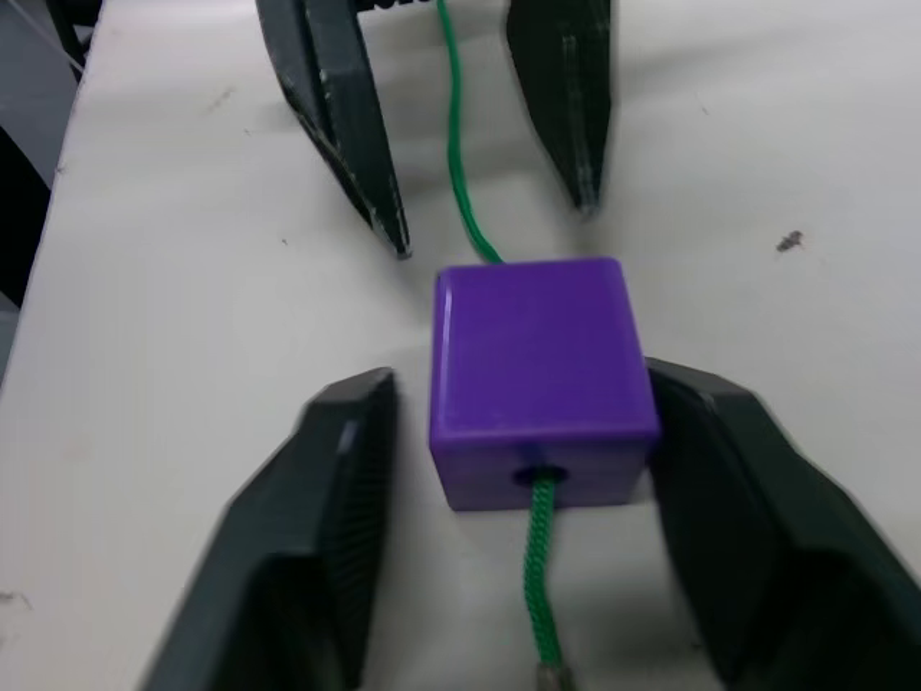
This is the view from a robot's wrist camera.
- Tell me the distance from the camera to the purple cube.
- Roughly 8.4 cm
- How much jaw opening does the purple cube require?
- Roughly 3.2 cm
